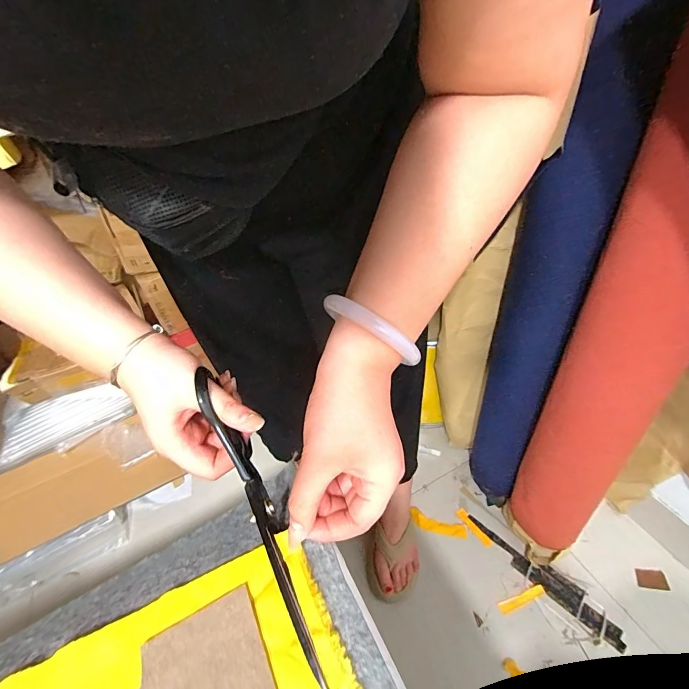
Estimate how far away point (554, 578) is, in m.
0.857
